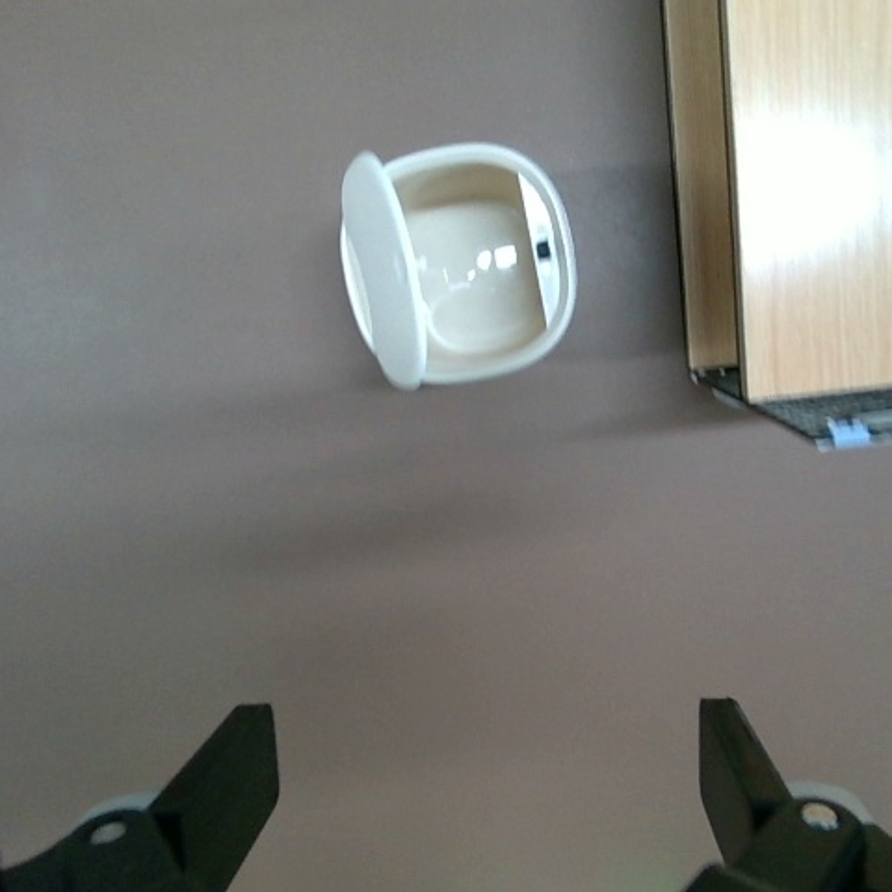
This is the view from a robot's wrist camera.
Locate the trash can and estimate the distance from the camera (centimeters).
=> (x=459, y=268), 53.5cm
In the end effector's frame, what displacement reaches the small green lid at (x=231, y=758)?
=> small green lid not visible
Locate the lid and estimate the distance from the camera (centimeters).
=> (x=378, y=272), 39.5cm
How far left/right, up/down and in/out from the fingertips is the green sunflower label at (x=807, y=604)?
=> not in the image
